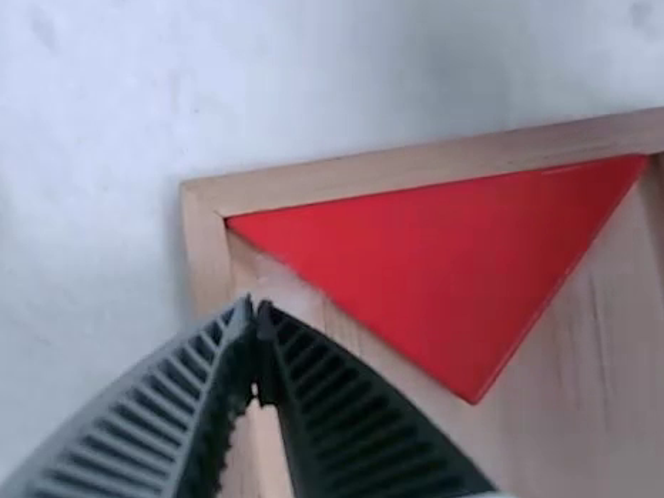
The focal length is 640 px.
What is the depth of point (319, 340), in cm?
11.2
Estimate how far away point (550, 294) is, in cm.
14.5
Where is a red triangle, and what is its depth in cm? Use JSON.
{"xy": [450, 268], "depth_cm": 14.6}
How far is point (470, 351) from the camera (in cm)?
14.4
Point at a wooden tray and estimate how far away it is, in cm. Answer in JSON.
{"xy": [611, 423], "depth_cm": 14.6}
